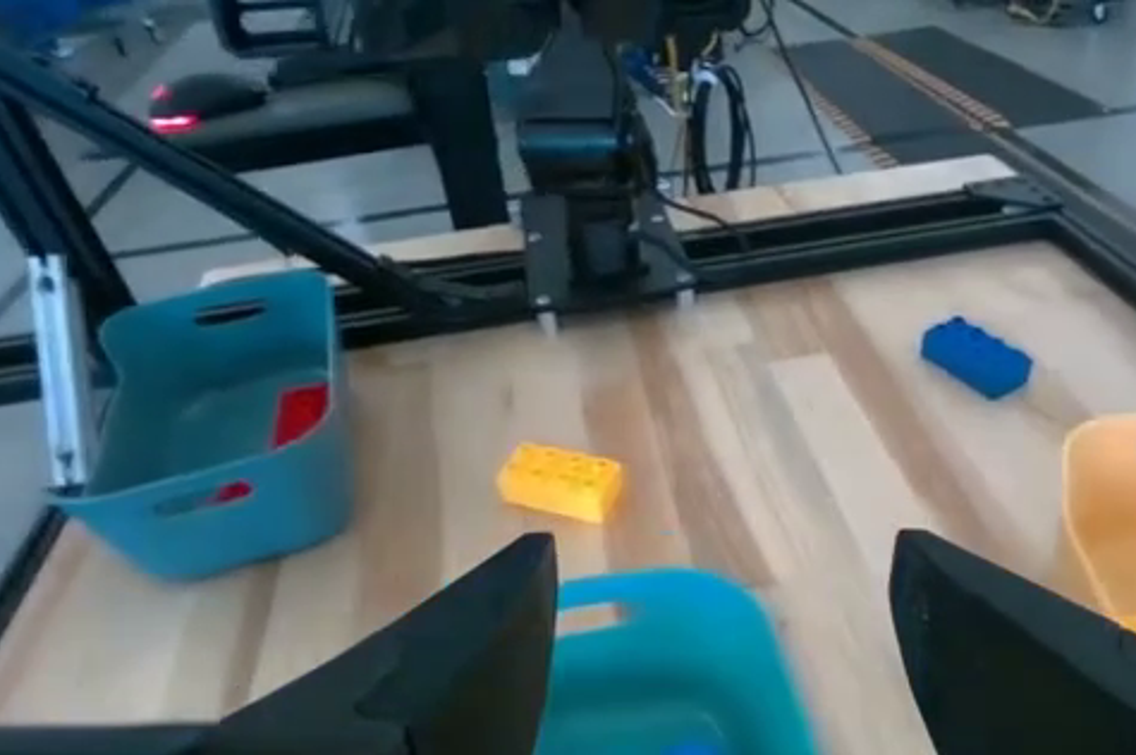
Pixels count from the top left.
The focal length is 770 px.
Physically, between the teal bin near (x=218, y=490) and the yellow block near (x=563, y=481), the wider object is the teal bin.
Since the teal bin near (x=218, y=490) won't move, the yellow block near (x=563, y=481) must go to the left in the image to meet it.
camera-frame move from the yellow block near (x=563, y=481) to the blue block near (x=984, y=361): 261 millimeters to the right, 73 millimeters up and 60 millimeters forward
